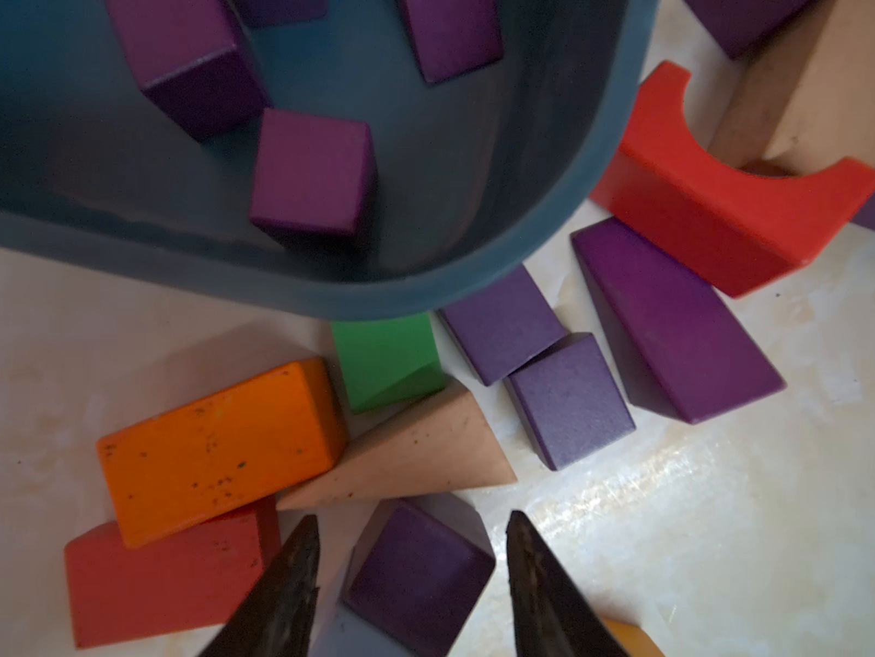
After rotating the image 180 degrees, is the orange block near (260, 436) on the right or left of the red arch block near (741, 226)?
right

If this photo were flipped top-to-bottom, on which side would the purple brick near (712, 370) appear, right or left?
right

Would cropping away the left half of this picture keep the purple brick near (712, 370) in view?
yes

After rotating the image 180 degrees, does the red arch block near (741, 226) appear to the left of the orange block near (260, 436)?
yes

